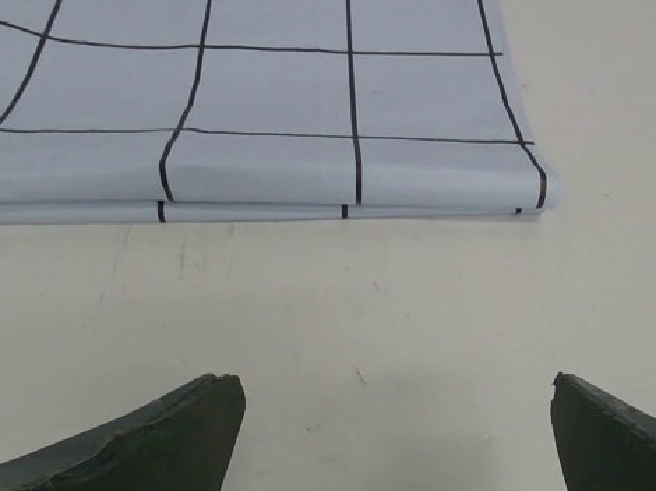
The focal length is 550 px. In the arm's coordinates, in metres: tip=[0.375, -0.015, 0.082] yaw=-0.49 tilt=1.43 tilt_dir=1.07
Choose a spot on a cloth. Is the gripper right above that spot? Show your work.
Cloth: pixel (105, 101)
Going straight down, the gripper lands at: (379, 460)
Offset right in the picture ~ -0.148 m
Offset up in the picture ~ 0.180 m
Picture right, in the arm's axes = (cos(yaw), sin(yaw)) = (cos(-0.49), sin(-0.49)) = (0.882, -0.471)
Picture up, in the arm's axes = (-sin(yaw), cos(yaw)) = (0.471, 0.882)
Move = offset right * picture right + offset up * picture up = -0.148 * (0.882, -0.471) + 0.180 * (0.471, 0.882) = (-0.046, 0.228) m
New position = tip + move = (0.375, -0.015) + (-0.046, 0.228) = (0.329, 0.213) m
Length of the move = sqrt((-0.046)**2 + 0.228**2) = 0.233 m
Lined up (within 0.02 m)? 0.233 >= 0.02, so no
